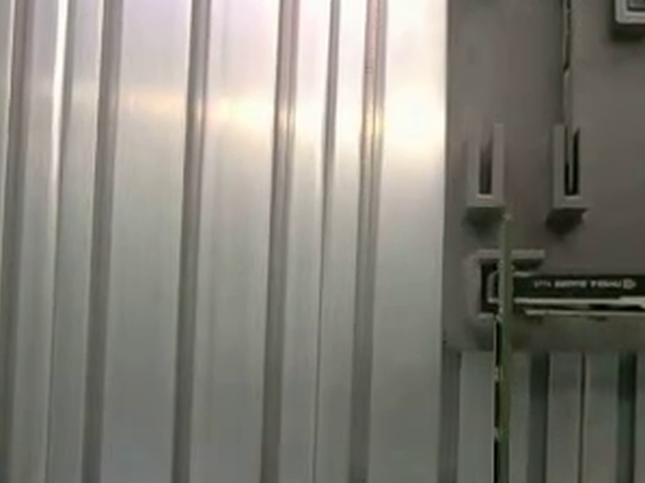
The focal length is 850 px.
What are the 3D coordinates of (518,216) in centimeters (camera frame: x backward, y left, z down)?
(-37.1, -8.7, -1.1)

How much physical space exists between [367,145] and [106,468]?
18.5cm

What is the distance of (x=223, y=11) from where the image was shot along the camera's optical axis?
0.41m

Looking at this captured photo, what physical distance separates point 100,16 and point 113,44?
0.01m

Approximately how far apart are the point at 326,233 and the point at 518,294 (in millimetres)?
115

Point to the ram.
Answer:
(503, 425)

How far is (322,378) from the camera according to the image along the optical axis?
0.38 meters

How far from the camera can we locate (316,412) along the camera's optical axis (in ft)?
1.24

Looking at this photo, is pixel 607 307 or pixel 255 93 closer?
pixel 607 307

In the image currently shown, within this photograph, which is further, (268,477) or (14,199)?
(14,199)

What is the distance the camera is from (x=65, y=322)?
398 mm

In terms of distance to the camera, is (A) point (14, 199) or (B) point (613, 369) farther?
(A) point (14, 199)

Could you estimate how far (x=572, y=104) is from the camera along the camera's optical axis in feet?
1.24

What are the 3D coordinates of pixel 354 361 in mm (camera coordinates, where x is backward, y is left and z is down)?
(-378, -15, 53)

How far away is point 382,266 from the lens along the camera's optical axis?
38.3cm

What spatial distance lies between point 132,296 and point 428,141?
14.9 centimetres

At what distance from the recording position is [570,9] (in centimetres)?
38.1

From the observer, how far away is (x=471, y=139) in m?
0.37
